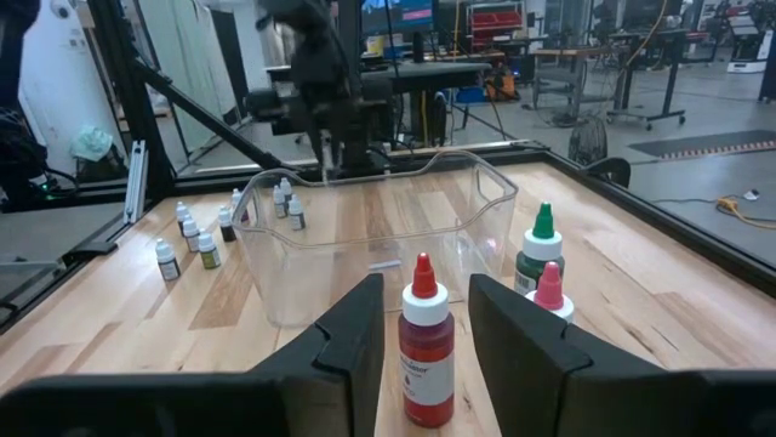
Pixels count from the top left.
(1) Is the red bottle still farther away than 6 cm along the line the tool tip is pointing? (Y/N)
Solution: Y
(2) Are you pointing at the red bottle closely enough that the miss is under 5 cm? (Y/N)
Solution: N
